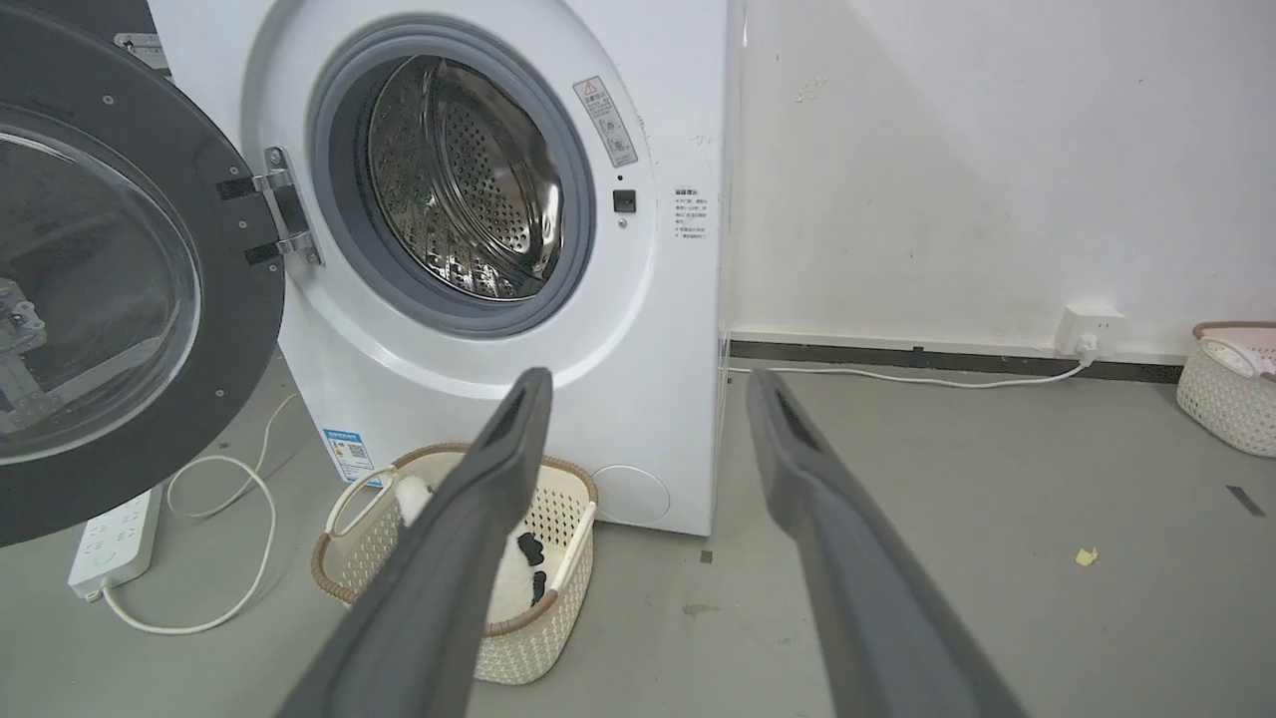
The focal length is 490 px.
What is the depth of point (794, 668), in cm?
55.0
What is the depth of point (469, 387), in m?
0.646
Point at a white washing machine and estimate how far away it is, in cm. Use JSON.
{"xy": [480, 166], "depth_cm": 86.8}
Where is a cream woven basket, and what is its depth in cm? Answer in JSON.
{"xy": [524, 641], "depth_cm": 48.0}
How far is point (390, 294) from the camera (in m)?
0.619
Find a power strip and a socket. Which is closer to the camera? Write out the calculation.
Power strip: pixel (117, 541), depth ~ 72.3 cm
Socket: pixel (1092, 317), depth ~ 89.4 cm
Comparison: 72.3 < 89.4
Closer to the camera: power strip
